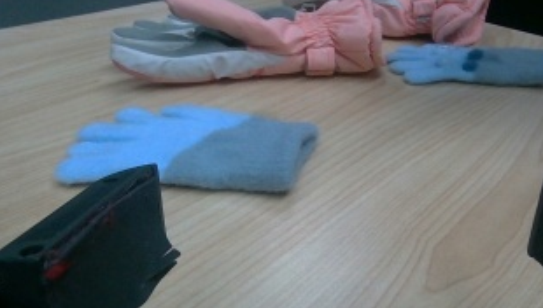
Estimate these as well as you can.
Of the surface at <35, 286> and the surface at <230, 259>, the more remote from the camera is the surface at <230, 259>.
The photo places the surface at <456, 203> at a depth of 0.182 metres.
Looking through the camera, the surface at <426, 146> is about 0.224 metres away.
